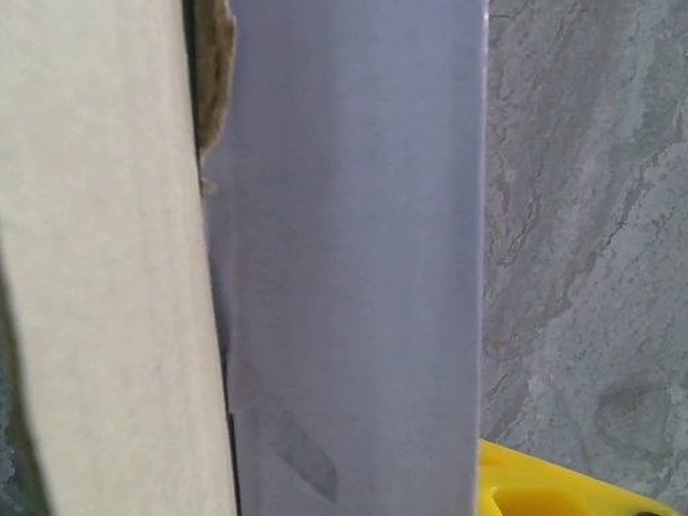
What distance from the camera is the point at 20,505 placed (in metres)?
0.201

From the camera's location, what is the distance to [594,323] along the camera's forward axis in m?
0.192

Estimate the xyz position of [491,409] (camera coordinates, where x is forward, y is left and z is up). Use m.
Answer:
(0.196, -0.055, -0.057)

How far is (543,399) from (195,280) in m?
0.179

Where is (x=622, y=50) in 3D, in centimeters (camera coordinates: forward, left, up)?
(18.1, -9.6, 7.1)

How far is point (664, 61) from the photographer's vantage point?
181mm

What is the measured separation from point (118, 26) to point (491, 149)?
162 millimetres

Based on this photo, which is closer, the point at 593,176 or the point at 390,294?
the point at 390,294

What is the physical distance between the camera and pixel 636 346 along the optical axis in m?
0.194

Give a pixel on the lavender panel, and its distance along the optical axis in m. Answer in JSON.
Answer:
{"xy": [352, 211], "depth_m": 0.052}

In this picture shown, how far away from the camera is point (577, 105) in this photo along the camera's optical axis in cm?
18.3

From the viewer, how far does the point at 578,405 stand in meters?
0.196

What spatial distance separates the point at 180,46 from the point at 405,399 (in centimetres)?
4.1

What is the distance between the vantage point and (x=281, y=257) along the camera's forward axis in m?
0.053

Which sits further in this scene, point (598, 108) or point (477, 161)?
point (598, 108)

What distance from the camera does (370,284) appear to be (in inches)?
2.08

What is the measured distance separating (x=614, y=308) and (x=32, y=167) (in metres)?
0.200

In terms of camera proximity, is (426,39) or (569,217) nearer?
(426,39)
